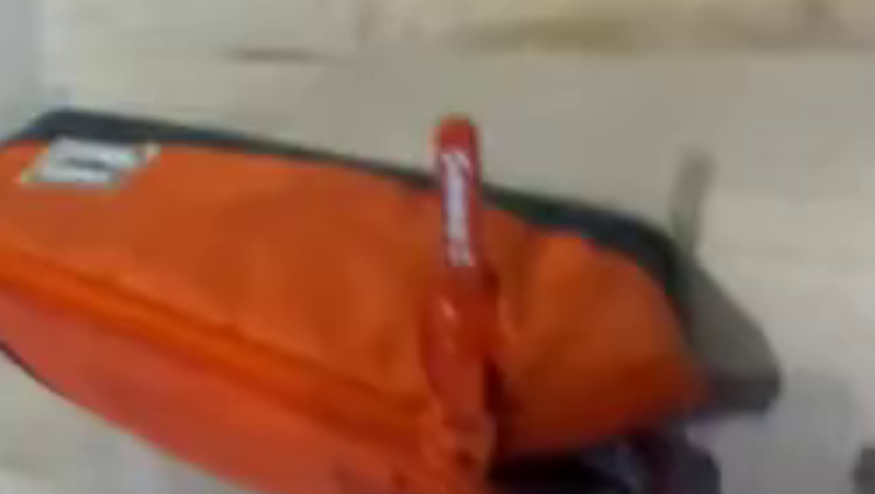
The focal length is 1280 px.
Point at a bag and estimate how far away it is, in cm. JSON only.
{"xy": [376, 331], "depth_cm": 26.8}
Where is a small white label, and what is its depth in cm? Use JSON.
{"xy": [96, 166], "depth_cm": 34.2}
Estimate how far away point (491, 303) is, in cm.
25.8
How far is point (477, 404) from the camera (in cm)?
25.2
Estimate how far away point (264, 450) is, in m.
0.29
